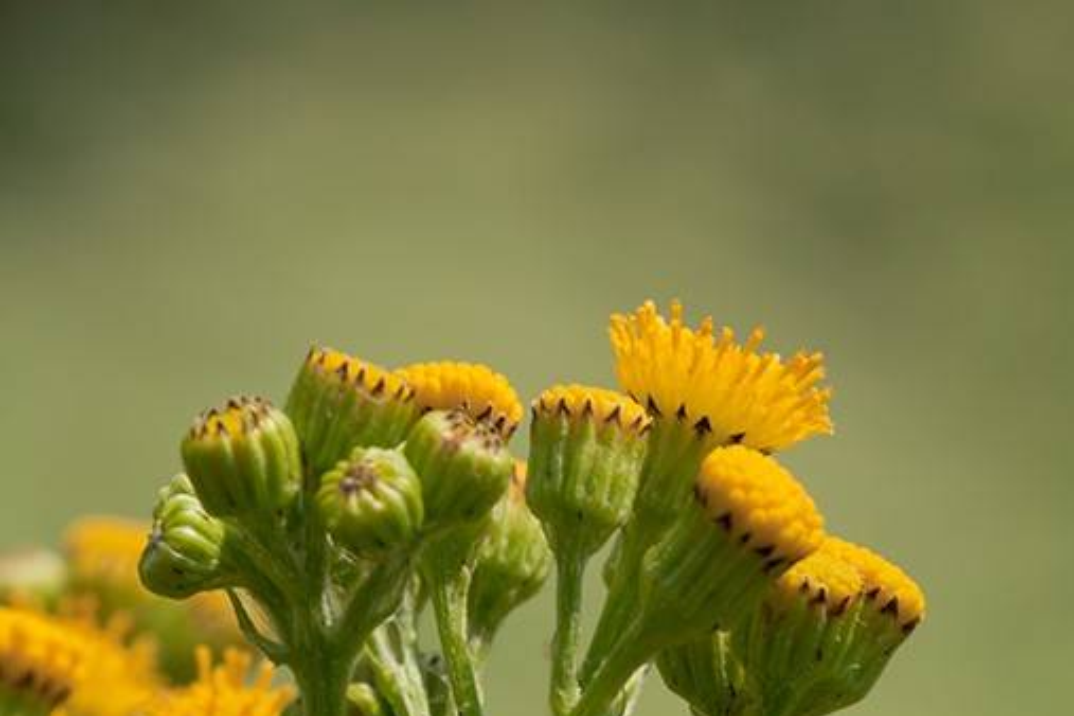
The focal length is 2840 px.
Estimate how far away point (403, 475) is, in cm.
11.0
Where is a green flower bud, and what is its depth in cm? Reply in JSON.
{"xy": [827, 632], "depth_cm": 11.9}
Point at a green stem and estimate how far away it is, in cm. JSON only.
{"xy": [469, 695], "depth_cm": 11.3}
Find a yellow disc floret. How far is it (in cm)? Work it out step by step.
Pixel: (719, 380)
Edges: (613, 339), (831, 422)
Apparent size = sqrt((831 - 613)^2 + (422 - 339)^2) = 233 px
Actual size: about 1.0 cm
Distance from the camera = focal length * actual size / apparent size = 2840 * 1.0 / 233 = 12.2 cm
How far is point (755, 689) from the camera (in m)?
0.119
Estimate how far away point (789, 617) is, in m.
0.118
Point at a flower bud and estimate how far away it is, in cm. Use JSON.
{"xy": [727, 545], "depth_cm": 11.5}
